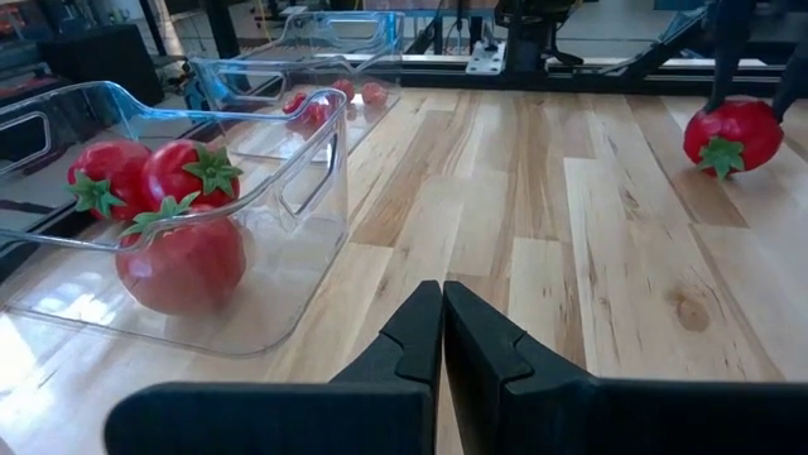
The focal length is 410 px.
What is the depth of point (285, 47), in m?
0.55
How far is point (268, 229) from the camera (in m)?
0.23
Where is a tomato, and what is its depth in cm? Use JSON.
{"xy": [105, 171], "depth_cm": 31.5}
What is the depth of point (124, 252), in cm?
22.4
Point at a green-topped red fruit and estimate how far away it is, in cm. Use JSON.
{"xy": [734, 137], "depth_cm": 34.0}
